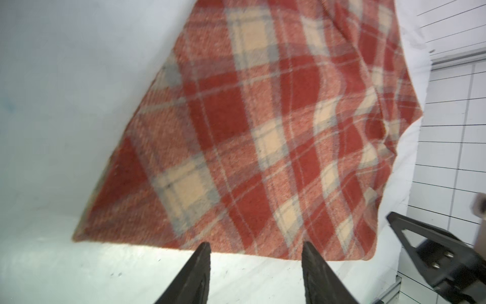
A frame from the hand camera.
Prompt: Determine the axial distance between the fingertips and the plaid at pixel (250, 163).
Response: 83 millimeters

Prompt: Which horizontal and vertical shift centers the end effector on the plaid?
Response: 2 millimeters to the right, then 3 millimeters up

